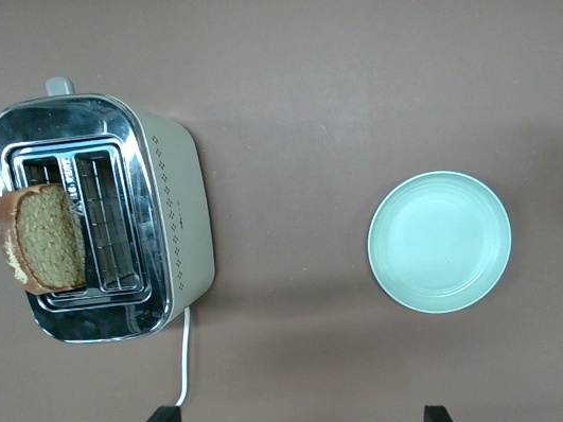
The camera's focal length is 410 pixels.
Operator: Would the toaster be cut away before the middle if you cropped the photo bit by bit from its right side?
A. yes
B. no
Robot: B.
Operator: From the camera's view, which way should the gripper move to get away from the toaster: left or right?
A. left
B. right
Robot: B.
